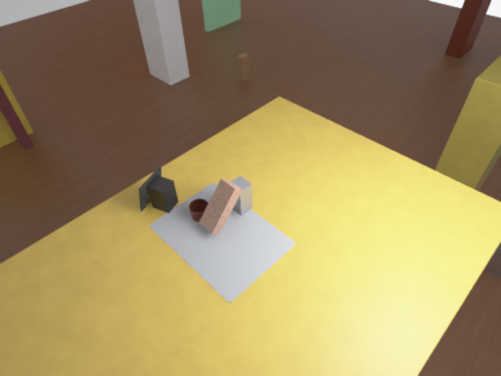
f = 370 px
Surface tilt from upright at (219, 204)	41°
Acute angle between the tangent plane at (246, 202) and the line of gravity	0°
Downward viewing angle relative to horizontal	45°
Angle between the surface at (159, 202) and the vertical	0°
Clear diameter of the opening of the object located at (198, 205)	6 centimeters
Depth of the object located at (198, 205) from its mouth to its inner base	4 centimeters
